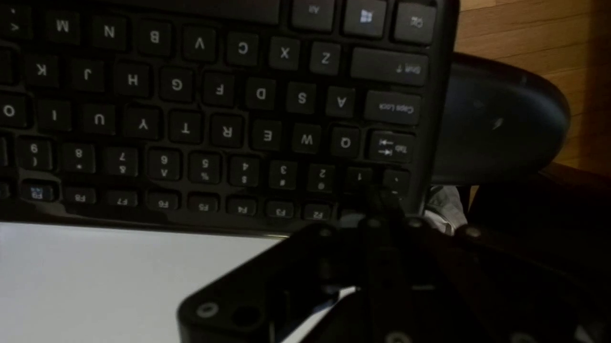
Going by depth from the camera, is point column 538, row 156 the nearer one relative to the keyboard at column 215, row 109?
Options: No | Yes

No

